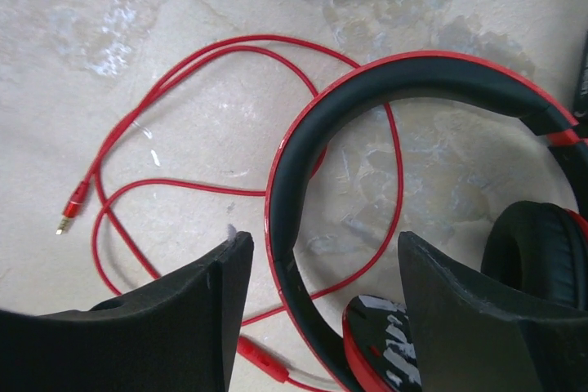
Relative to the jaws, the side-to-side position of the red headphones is 101 mm to the right.
